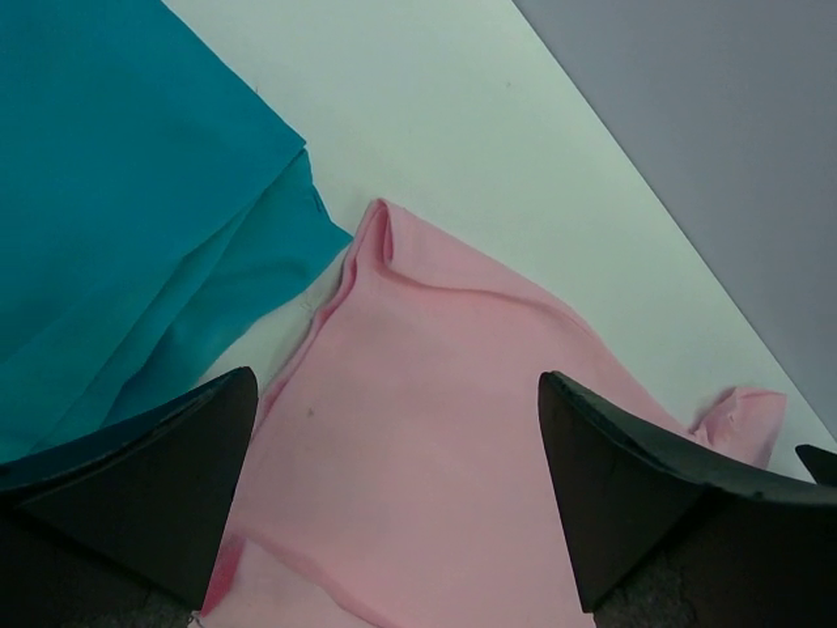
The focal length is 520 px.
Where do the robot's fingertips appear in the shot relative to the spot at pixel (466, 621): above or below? Above.
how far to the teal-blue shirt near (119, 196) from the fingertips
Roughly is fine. 118 mm.
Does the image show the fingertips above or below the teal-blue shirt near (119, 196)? Below.
